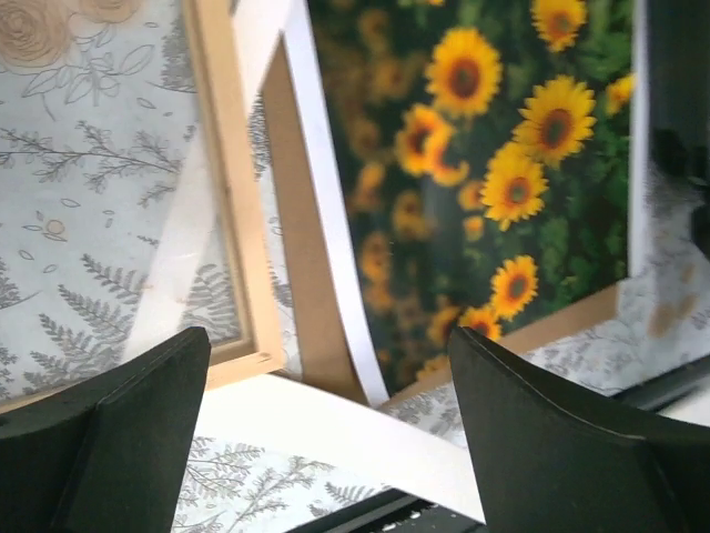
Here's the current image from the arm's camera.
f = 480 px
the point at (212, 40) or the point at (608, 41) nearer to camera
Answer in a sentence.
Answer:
Between the point at (212, 40) and the point at (608, 41), the lens is nearest to the point at (212, 40).
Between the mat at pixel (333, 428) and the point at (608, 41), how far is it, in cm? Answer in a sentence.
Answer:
The distance from the point at (608, 41) to the mat at pixel (333, 428) is 34.9 cm.
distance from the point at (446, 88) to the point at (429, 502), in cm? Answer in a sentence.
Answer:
Measured in 3D, the distance from the point at (446, 88) to the point at (429, 502) is 32.9 cm.
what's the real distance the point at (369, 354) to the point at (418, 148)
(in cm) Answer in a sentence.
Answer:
A straight line from the point at (369, 354) to the point at (418, 148) would be 14.2 cm long.
